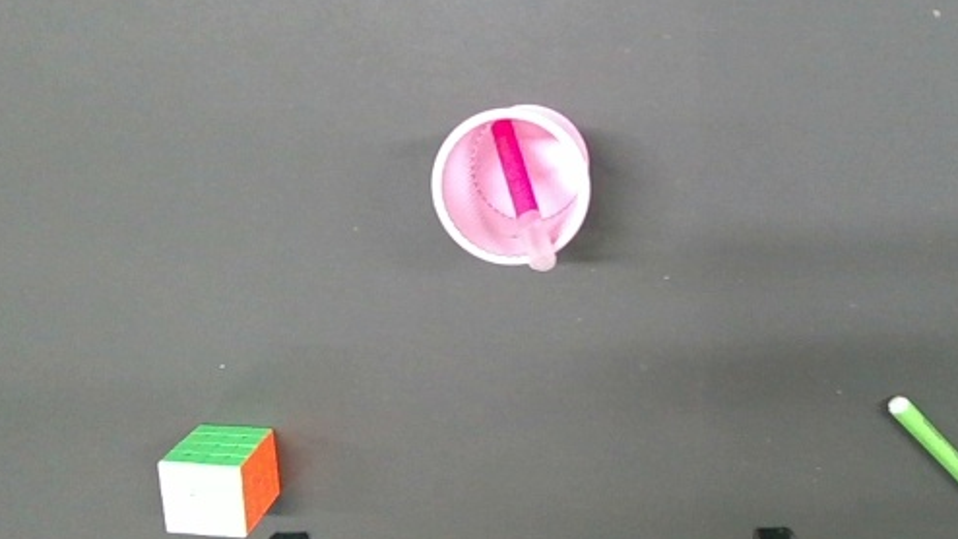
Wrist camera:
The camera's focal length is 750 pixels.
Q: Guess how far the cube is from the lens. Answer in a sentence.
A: From the look of it, the cube is 0.542 m from the camera.
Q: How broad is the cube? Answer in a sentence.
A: The span of the cube from edge to edge is 0.087 m.
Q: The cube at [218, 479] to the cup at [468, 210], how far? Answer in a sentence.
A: A straight line from the cube to the cup would be 0.276 m long.
